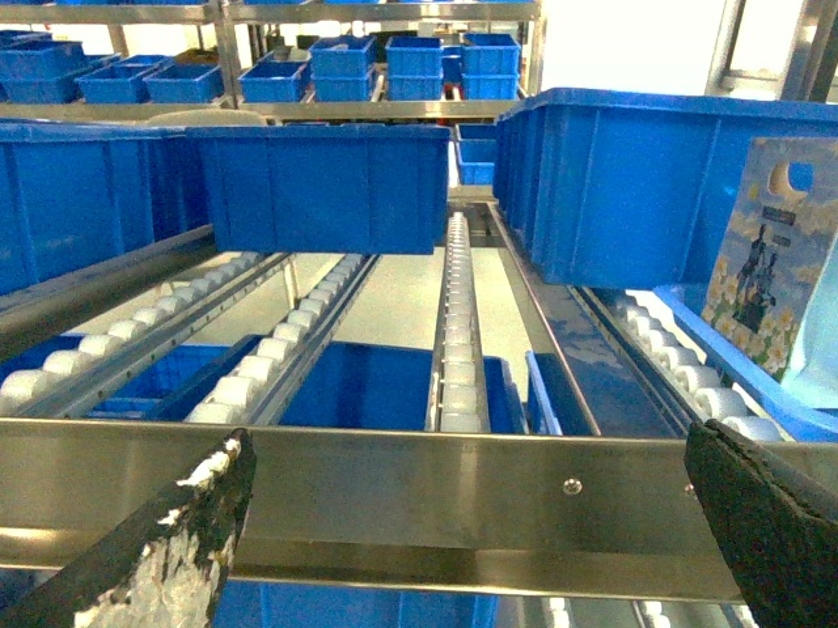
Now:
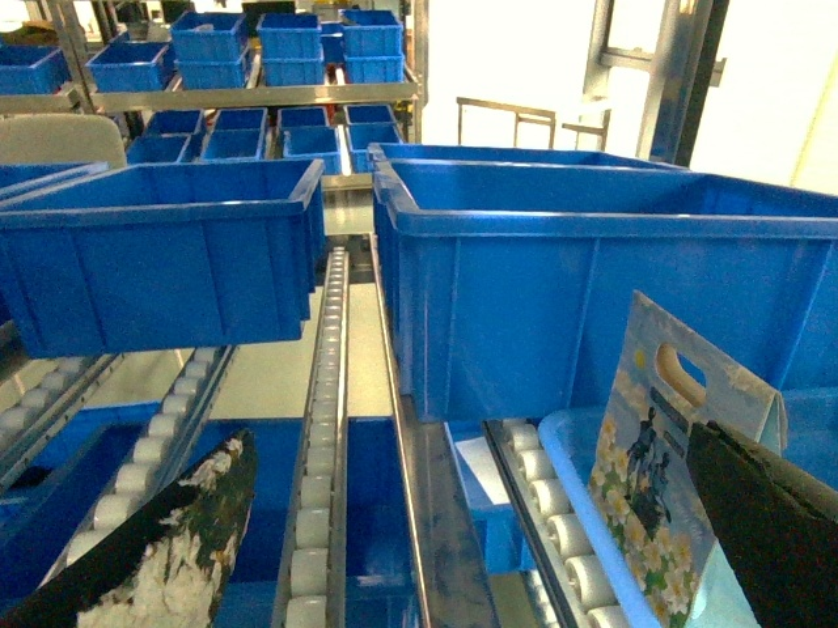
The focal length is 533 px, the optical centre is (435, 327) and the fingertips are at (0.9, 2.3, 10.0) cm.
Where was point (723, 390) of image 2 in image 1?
[827, 166]
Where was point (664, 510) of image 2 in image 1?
[770, 300]
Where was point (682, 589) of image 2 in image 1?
[783, 348]
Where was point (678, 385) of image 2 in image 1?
[789, 190]
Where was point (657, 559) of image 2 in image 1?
[761, 343]
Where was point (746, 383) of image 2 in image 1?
out of view
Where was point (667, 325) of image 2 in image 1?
[780, 147]
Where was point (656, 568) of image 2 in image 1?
[759, 351]
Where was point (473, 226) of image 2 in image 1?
[612, 99]
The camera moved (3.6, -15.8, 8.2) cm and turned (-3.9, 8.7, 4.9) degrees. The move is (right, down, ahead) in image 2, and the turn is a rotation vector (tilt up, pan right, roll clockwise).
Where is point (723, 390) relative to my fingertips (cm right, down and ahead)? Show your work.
Match in image 1: (827, 166)
Lens distortion: small
Corrected for the turn = (827, 166) rotated by (3.9, -8.7, -4.9) degrees = (706, 114)
Shift in y = 114 - 390 = -276 px
Pixels from centre = 114 - 327 = -213 px
Depth = (focal length * move down - pixels from centre * move ahead) / shift = (533 * (-15.8) - (-213) * 8.2) / (-276) = (-8421.4 - (-1746.6)) / (-276) = -6674.8 / (-276) = 24.2 cm
Right of the camera = (x - centre x) * depth / focal length = (723 - 435) * 24.2 / 533 = 13.1 cm
Down from the camera = (y - centre y) * depth / focal length = (390 - 327) * 24.2 / 533 = 2.9 cm
Offset = (right, down, depth) - fingertips = (13.1, 2.9, 24.2) - (0.9, 2.3, 10.0) = (12.2, 0.6, 14.2) cm
Between the fingers? no
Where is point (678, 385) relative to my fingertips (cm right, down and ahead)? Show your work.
Match in image 1: (789, 190)
Lens distortion: small
Corrected for the turn = (789, 190) rotated by (3.9, -8.7, -4.9) degrees = (675, 139)
Shift in y = 139 - 385 = -246 px
Pixels from centre = 139 - 327 = -188 px
Depth = (focal length * move down - pixels from centre * move ahead) / shift = (533 * (-15.8) - (-188) * 8.2) / (-246) = (-8421.4 - (-1541.6)) / (-246) = -6879.8 / (-246) = 28.0 cm
Right of the camera = (x - centre x) * depth / focal length = (678 - 435) * 28.0 / 533 = 12.8 cm
Down from the camera = (y - centre y) * depth / focal length = (385 - 327) * 28.0 / 533 = 3.0 cm
Offset = (right, down, depth) - fingertips = (12.8, 3.0, 28.0) - (0.9, 2.3, 10.0) = (11.9, 0.7, 18.0) cm
Between the fingers? no
